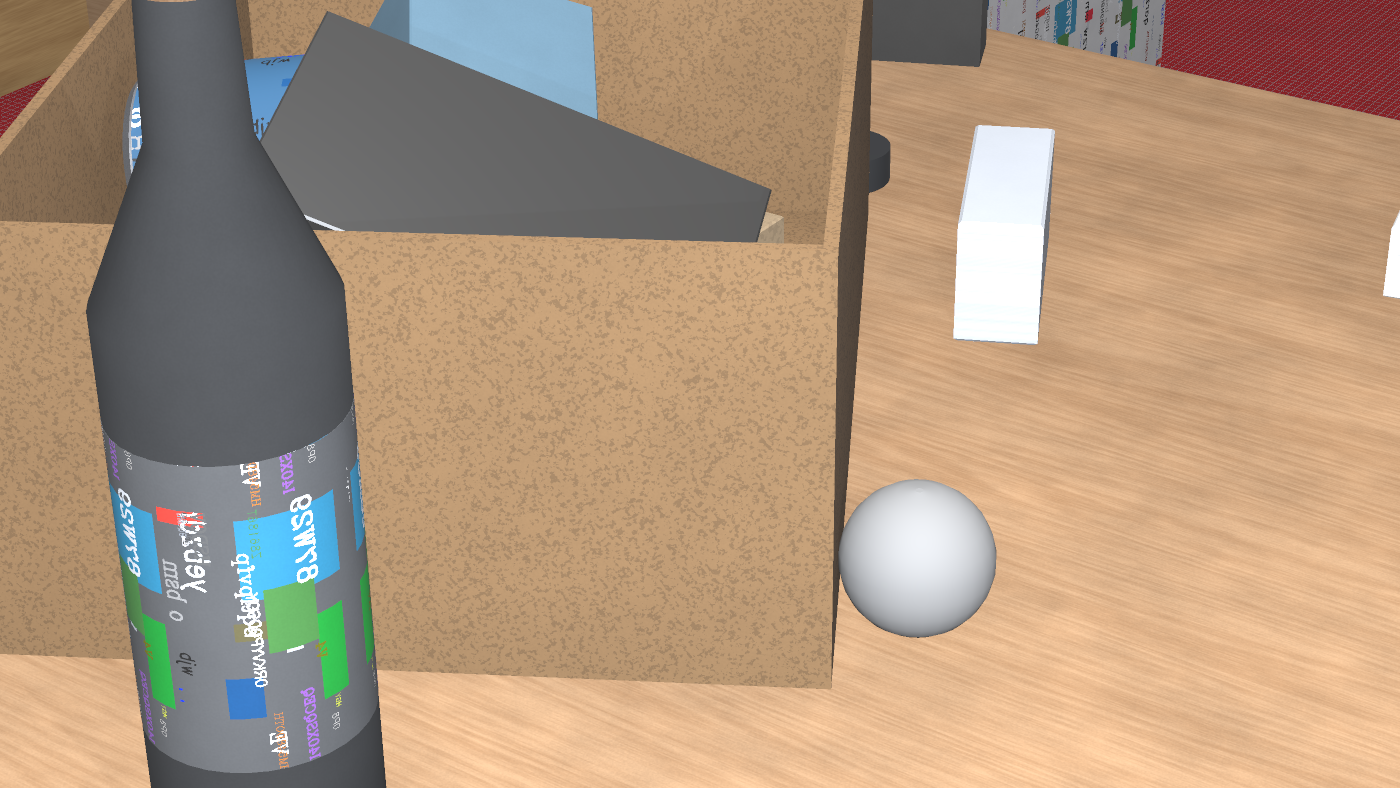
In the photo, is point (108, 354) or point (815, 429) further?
point (815, 429)

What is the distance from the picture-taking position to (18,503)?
0.915 metres

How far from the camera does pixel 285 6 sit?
124.2cm

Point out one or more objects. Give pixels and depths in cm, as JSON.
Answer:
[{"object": "ball", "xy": [917, 558], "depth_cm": 91.6}]

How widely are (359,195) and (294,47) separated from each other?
380mm

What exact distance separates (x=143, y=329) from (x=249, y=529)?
0.227 feet

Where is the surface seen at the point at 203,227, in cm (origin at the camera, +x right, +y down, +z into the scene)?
(-14.1, -4.7, 74.4)

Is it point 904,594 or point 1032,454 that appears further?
point 1032,454

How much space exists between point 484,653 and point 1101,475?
0.273 m

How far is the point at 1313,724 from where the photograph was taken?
90.1 cm

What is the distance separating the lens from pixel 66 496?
2.992 feet

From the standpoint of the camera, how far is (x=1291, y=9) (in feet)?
13.232

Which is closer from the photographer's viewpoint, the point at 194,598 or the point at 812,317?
the point at 194,598

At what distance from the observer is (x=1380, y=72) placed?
380.1 cm

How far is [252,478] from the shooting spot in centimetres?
76.8

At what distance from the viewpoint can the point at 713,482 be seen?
886mm

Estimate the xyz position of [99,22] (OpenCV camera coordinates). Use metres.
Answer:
(-0.236, -0.146, 1.031)

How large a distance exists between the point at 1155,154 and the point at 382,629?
569mm
